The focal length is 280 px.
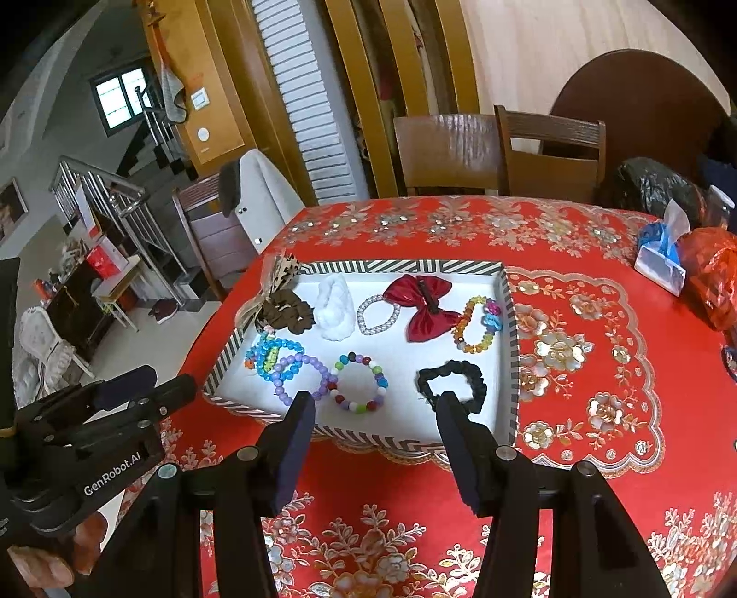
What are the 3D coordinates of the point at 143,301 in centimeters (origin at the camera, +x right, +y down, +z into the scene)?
(-241.7, -27.1, 227.6)

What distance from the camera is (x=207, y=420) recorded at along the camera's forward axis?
301 millimetres

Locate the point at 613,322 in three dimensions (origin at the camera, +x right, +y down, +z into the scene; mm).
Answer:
(307, -5, 265)

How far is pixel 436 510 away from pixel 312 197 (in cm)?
120.6

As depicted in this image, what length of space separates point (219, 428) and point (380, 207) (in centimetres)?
50.5

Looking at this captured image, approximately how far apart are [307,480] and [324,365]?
0.424 ft

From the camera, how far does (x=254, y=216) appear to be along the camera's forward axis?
2.747ft

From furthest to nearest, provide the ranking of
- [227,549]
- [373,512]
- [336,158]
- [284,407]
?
[336,158], [284,407], [373,512], [227,549]

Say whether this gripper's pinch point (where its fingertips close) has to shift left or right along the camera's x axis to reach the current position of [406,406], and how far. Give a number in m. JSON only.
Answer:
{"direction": "right", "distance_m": 0.032}

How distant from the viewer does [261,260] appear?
529 mm

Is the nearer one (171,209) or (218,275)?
(218,275)

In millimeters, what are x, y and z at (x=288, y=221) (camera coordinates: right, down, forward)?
(-271, -343, 849)

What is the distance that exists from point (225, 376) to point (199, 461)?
0.375 ft

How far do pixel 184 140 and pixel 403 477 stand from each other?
4.697 feet

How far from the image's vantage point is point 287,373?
317 mm

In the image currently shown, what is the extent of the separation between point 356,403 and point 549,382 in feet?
0.653

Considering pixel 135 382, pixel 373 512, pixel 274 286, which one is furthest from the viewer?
pixel 274 286

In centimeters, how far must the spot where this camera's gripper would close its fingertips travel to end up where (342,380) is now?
17.6

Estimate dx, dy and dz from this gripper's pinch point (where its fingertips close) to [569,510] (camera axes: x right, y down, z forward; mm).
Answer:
(54, 15, -77)

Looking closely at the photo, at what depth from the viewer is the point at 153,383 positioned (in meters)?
0.164

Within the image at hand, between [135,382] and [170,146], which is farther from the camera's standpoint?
[170,146]

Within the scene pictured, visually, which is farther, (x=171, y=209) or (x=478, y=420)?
(x=171, y=209)

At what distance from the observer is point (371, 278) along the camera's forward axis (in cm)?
38.9

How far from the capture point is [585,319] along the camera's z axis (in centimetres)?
27.9

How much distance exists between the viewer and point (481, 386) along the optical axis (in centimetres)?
25.7

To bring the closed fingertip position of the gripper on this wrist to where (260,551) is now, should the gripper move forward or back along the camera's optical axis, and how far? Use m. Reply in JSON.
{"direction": "back", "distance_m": 0.083}

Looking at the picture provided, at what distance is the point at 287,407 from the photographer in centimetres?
29.0
